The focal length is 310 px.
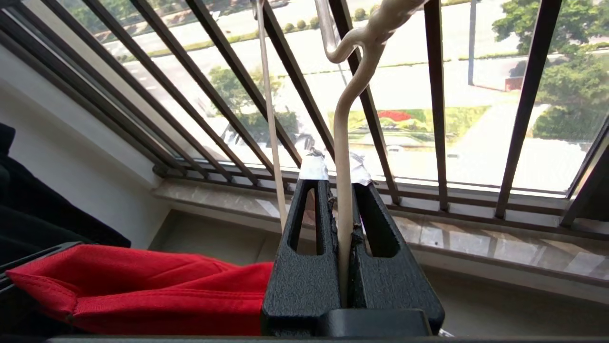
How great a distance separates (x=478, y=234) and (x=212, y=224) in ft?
4.301

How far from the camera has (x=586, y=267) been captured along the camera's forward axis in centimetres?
70.6

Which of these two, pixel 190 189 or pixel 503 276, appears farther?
pixel 190 189

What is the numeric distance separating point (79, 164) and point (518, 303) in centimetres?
173.7

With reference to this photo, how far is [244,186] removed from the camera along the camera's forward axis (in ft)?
4.301

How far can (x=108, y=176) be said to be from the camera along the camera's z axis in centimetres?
143.1

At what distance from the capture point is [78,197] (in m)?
1.328

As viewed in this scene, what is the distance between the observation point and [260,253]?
4.774 ft

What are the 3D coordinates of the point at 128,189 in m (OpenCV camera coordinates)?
(-0.876, 0.082, 1.518)

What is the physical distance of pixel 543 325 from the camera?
883mm

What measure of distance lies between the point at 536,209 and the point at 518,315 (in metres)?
0.376

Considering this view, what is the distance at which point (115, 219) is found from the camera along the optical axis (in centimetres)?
147.8

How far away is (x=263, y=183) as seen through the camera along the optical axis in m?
1.234

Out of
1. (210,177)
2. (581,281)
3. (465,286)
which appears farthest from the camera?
(210,177)

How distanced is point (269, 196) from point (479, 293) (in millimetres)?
815

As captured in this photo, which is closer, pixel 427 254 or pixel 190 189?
pixel 427 254

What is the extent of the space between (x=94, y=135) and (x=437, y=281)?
58.60 inches

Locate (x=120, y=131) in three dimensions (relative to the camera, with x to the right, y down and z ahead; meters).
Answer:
(-0.825, -0.186, 1.361)

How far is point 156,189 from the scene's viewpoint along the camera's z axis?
5.236ft

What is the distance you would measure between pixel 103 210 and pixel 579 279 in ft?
5.701

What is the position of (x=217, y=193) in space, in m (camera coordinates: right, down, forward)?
(-0.402, 0.093, 1.403)

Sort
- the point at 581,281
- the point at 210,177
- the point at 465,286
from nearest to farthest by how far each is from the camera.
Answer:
the point at 581,281
the point at 465,286
the point at 210,177

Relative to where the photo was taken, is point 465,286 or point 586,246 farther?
point 465,286
